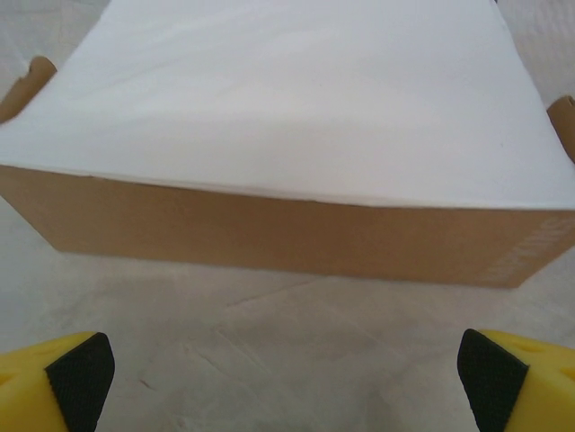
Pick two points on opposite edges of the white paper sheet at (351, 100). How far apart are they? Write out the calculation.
Real size ~ 18.6 cm
Opposite edges: (37, 96), (541, 104)
Apparent size = sqrt((541 - 37)**2 + (104 - 96)**2) = 504 px
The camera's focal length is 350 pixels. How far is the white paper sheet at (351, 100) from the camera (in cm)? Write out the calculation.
Depth = focal length * real size / apparent size = 350 * 18.6 / 504 = 12.9 cm
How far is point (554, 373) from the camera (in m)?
0.07
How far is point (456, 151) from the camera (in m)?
0.12
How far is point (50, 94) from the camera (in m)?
0.12
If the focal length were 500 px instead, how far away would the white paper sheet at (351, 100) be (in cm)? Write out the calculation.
Depth = focal length * real size / apparent size = 500 * 18.6 / 504 = 18.5 cm
